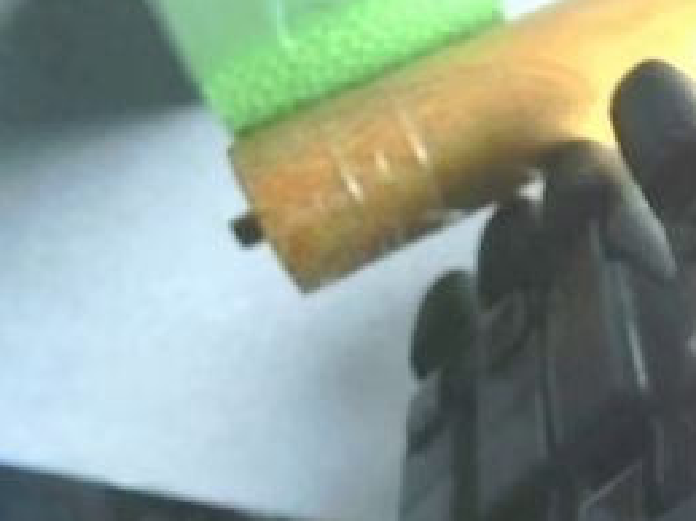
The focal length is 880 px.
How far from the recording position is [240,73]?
17.3 centimetres

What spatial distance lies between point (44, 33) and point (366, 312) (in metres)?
0.16

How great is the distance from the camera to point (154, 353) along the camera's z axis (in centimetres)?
33.1

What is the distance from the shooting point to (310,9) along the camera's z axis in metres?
0.17

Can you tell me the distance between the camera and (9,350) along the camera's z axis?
1.005 feet

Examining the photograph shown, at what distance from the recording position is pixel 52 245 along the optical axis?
0.921 ft

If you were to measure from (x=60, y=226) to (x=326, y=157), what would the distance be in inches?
5.23

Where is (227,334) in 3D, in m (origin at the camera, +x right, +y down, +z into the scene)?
(-0.044, 0.028, 0.339)

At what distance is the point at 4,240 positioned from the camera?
0.27 meters

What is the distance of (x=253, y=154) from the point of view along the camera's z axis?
172 mm

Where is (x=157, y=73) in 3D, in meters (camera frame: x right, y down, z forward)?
(-0.046, -0.045, 0.249)

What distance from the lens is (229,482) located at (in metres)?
0.42

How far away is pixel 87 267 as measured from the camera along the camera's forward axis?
0.956 feet

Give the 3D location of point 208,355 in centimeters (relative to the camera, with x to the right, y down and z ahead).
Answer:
(-5.1, 3.6, 34.3)
